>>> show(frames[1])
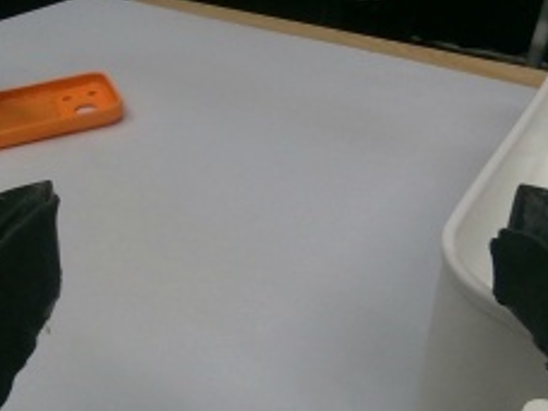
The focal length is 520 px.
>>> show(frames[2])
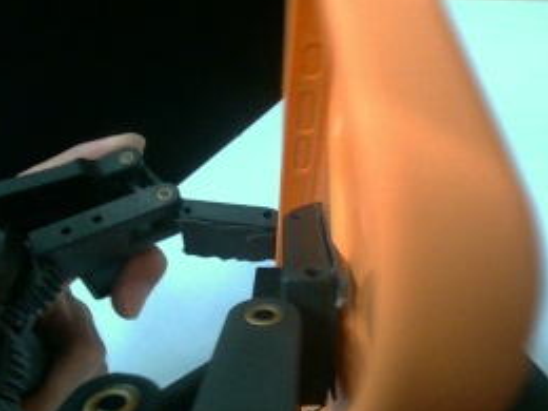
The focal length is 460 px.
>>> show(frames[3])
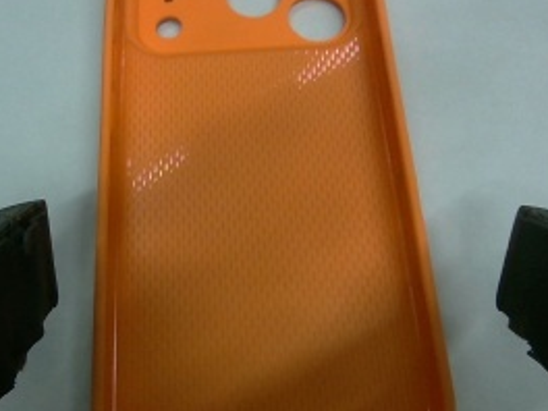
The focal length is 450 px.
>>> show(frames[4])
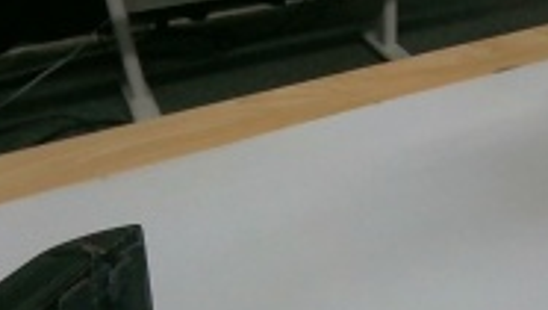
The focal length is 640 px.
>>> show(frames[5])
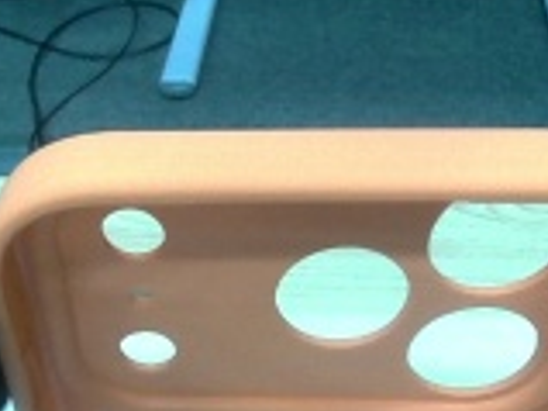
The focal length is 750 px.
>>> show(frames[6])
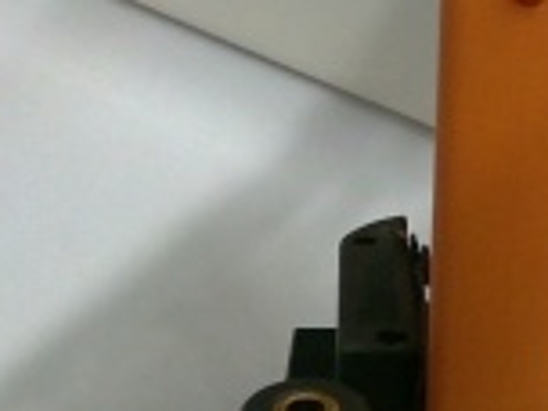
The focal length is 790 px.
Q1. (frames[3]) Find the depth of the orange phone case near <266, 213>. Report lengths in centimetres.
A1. It's 11.4 centimetres away.

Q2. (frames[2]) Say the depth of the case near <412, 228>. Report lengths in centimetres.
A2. 4.8 centimetres.

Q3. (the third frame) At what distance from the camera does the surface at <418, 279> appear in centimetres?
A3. About 10.9 centimetres from the camera.

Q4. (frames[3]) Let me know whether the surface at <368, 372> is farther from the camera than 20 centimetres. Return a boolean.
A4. False

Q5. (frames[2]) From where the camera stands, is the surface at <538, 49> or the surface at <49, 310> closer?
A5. Going with the surface at <49, 310>.

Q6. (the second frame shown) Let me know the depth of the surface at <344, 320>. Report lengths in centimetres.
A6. Roughly 8.4 centimetres from the viewpoint.

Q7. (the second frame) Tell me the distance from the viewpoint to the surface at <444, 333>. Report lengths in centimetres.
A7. Its depth is about 4.9 centimetres.

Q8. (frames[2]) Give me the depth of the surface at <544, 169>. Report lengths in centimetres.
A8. 27.0 centimetres from the camera.

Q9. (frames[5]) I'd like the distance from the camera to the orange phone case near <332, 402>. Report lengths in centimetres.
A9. Maybe 9.3 centimetres.

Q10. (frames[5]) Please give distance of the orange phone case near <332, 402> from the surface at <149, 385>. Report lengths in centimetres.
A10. About 2.3 centimetres apart.

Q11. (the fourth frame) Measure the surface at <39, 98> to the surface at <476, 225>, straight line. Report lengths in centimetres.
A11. Somewhere around 175.0 centimetres.

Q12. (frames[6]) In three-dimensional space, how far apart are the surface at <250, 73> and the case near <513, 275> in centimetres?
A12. Just about 32.2 centimetres.

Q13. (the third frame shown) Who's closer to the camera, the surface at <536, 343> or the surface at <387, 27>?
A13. The surface at <536, 343> is closest.

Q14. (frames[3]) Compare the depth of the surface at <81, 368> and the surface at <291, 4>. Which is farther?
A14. Probably the surface at <291, 4>.

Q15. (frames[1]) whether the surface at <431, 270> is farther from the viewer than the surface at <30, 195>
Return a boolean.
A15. True

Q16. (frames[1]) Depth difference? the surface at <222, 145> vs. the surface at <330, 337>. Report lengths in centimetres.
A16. Roughly 12.6 centimetres farther from the camera.

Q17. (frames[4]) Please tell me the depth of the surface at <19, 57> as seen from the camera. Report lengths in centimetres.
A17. The depth is 217.2 centimetres.

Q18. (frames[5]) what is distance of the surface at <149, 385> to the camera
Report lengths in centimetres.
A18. Somewhere near 9.1 centimetres.

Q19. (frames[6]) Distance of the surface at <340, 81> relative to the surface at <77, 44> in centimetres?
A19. roughly 12.5 centimetres

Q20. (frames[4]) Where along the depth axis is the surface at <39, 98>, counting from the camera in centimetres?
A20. Estimated at 193.5 centimetres.

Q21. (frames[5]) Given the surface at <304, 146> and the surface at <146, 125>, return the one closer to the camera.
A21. The nearer one is the surface at <304, 146>.

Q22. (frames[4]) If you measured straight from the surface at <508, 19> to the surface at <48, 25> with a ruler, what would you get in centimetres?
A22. I get 149.1 centimetres.

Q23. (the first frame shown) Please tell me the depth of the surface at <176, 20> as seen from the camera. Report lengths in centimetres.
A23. It's roughly 57.0 centimetres from the lens.

